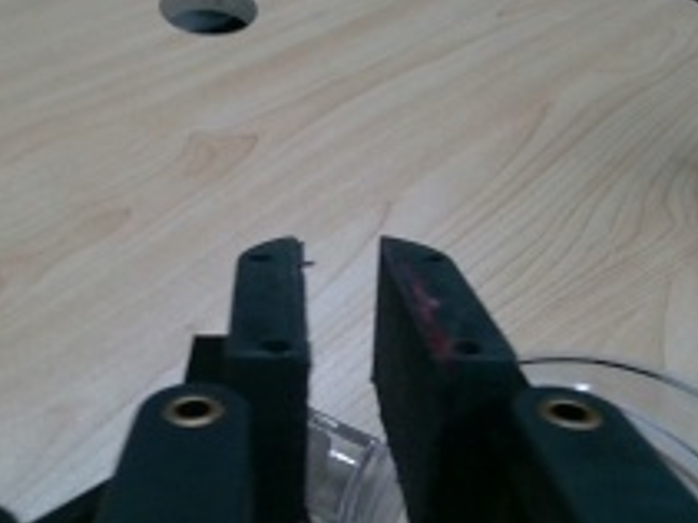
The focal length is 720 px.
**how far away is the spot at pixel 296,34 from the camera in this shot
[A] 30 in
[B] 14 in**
[B] 14 in

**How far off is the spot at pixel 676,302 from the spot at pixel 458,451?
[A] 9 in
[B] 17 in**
[A] 9 in

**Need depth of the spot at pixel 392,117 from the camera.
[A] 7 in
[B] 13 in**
[B] 13 in

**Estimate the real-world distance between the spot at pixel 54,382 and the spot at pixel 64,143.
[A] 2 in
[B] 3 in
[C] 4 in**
[C] 4 in

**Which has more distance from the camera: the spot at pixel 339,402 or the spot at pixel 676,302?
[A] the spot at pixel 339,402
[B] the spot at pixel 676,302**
[B] the spot at pixel 676,302

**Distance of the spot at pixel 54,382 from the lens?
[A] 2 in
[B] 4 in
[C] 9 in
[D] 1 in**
[C] 9 in

